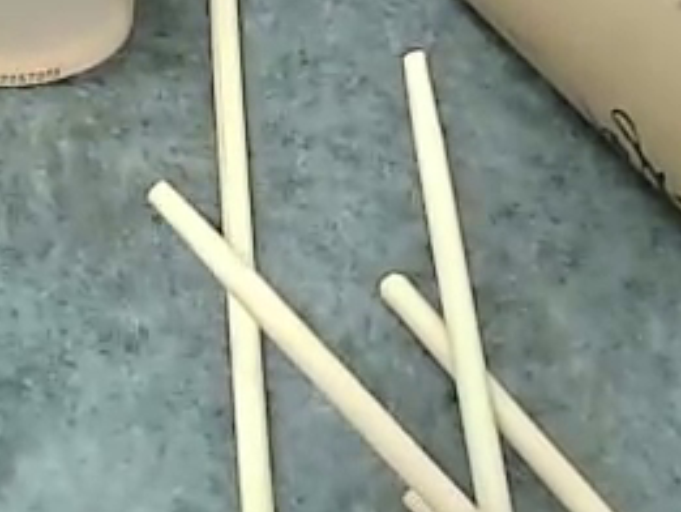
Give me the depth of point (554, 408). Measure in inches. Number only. 8.5
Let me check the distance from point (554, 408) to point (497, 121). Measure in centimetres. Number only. 5.9
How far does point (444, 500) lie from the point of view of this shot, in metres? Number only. 0.198
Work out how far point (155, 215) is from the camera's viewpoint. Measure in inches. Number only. 8.5
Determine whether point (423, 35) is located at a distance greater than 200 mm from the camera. yes
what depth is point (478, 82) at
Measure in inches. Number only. 9.5
